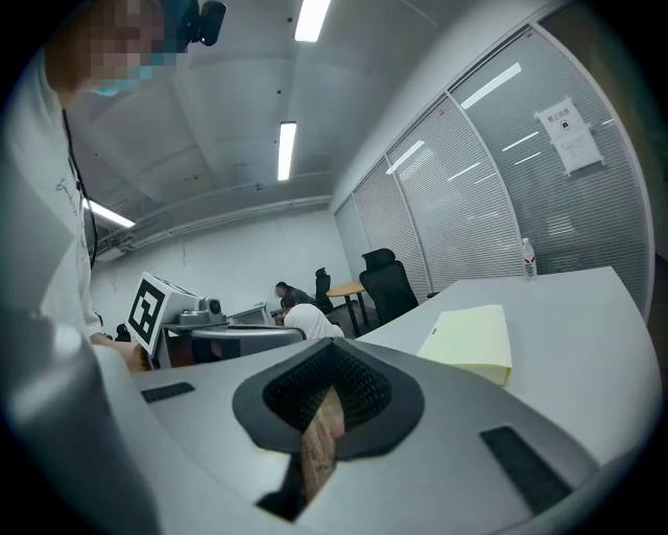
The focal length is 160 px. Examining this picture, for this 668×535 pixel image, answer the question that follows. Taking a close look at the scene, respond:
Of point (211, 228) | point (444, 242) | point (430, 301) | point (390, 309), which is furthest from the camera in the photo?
point (211, 228)

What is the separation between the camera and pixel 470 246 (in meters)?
1.235

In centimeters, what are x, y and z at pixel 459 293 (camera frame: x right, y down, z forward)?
(74.3, 17.3, 79.8)

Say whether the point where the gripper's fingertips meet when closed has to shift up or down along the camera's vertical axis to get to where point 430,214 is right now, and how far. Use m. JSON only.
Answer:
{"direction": "up", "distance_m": 0.605}

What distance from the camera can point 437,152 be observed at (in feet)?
4.009

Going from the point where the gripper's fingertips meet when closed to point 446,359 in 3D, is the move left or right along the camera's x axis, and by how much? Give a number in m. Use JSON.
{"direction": "right", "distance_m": 0.282}

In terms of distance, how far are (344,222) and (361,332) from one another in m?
2.359

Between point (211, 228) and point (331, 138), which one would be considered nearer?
point (331, 138)

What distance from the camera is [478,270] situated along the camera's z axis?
1200mm

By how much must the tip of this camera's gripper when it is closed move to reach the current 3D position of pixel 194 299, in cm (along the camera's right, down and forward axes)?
(-16.9, -0.9, 4.9)

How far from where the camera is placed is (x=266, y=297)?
3.287 metres

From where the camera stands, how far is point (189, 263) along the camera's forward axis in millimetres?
2832

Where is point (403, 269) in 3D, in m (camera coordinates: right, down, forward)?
(0.648, 0.046, 1.447)

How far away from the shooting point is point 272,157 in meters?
2.740

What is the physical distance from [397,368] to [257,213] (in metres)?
3.818

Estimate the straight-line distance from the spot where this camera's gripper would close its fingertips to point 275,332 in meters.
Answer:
0.052

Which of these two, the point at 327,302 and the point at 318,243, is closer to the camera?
the point at 327,302

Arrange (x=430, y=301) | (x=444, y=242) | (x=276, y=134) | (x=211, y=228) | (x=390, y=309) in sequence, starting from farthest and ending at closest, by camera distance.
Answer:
(x=211, y=228), (x=276, y=134), (x=444, y=242), (x=390, y=309), (x=430, y=301)

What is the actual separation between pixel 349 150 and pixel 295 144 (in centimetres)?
100.5

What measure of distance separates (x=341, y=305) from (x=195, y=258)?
3652 mm

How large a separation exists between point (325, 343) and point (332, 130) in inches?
132.17

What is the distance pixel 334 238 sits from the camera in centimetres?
394.9

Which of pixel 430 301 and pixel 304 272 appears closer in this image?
pixel 430 301

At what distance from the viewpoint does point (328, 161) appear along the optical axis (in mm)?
3180

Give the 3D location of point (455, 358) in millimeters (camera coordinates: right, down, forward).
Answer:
(293, 232, 298)

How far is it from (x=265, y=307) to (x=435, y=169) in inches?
138.17

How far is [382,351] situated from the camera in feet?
0.276
